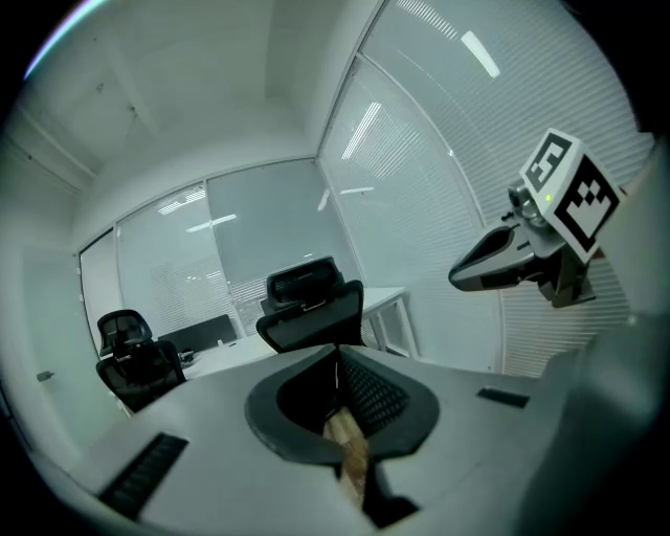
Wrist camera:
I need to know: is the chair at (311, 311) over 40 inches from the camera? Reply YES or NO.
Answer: NO
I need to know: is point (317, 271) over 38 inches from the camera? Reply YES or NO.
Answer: NO
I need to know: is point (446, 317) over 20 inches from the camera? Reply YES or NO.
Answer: YES
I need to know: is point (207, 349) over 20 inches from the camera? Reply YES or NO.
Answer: YES
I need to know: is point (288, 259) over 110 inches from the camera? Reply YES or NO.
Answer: NO
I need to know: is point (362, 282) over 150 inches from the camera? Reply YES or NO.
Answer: NO
